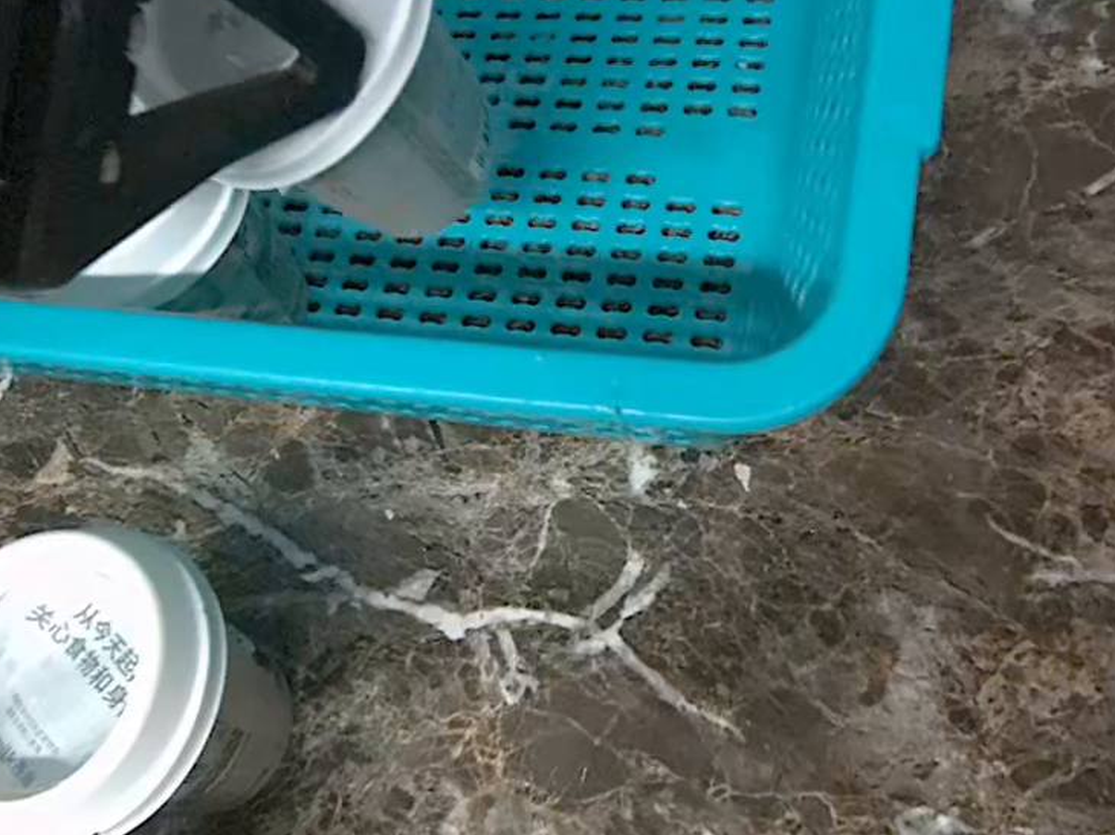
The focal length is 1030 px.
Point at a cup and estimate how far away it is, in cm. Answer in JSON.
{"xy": [90, 699], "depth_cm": 24.4}
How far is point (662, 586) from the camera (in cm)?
29.9
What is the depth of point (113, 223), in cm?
16.5
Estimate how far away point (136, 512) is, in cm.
33.7
